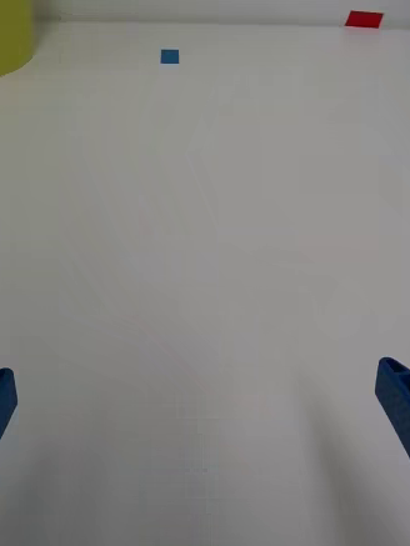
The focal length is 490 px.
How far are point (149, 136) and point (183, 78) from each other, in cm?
~11.6 cm.

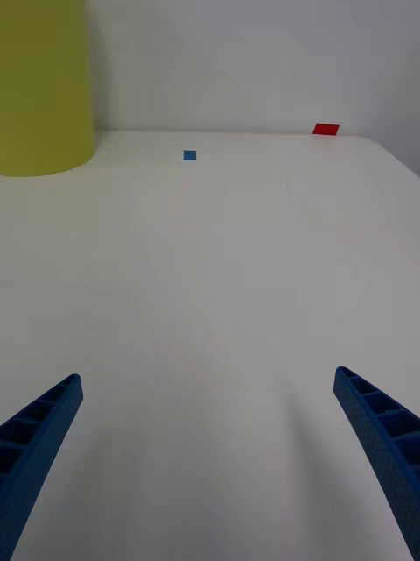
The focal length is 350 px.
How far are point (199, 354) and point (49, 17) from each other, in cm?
~36.8 cm.

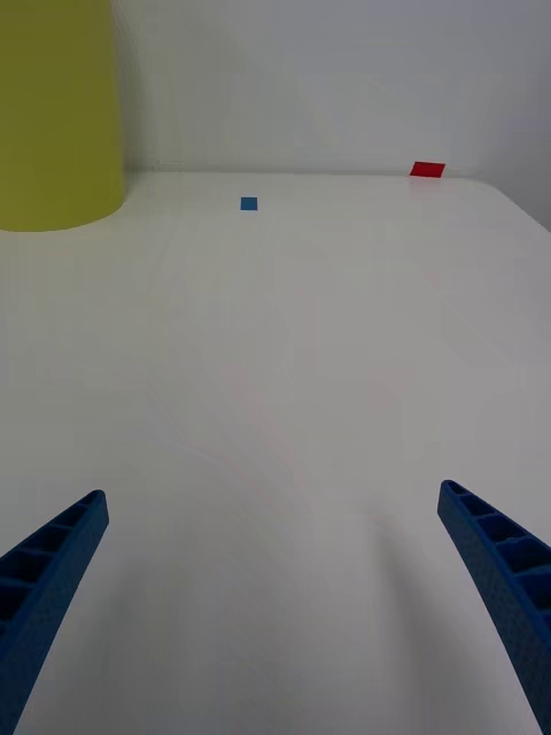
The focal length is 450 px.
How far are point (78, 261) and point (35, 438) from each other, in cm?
~20.6 cm.

